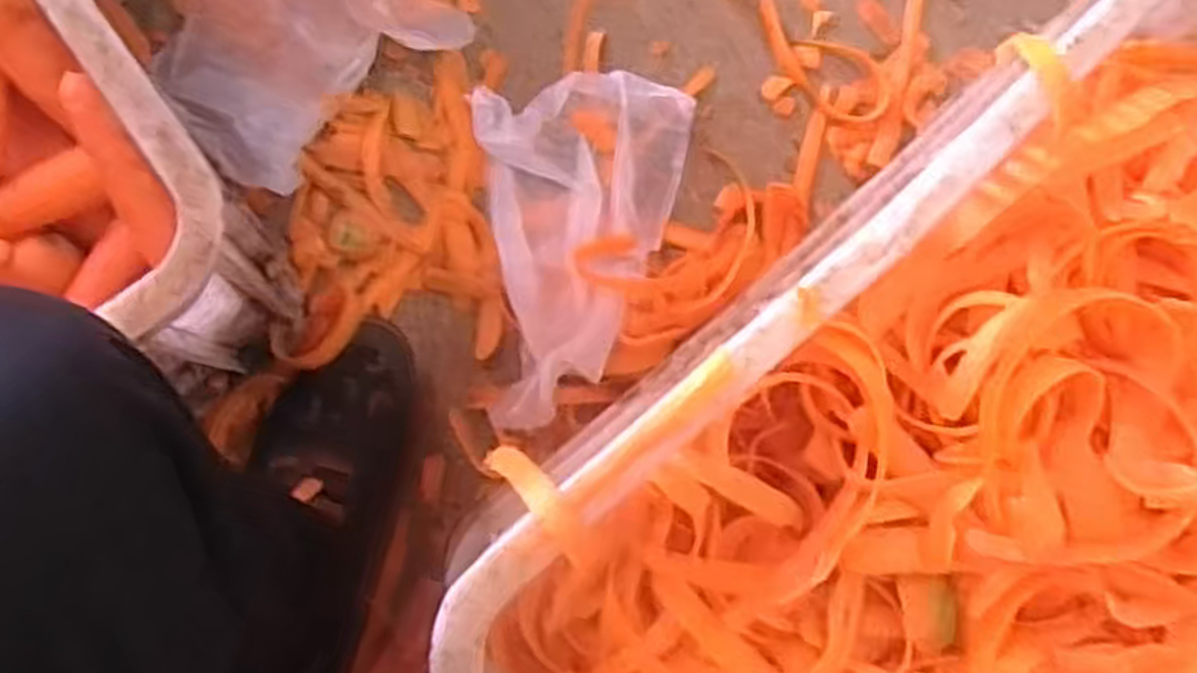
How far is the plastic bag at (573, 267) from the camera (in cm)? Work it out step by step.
Edges: (577, 72), (596, 381)
Real size ≈ 19.8 cm
Size in pixels = √((596 − 577)² + (381 − 72)²) = 310 px
Focal length ≈ 1050 px
Depth = focal length × real size / size in pixels = 1050 × 19.8 / 310 = 67.1 cm
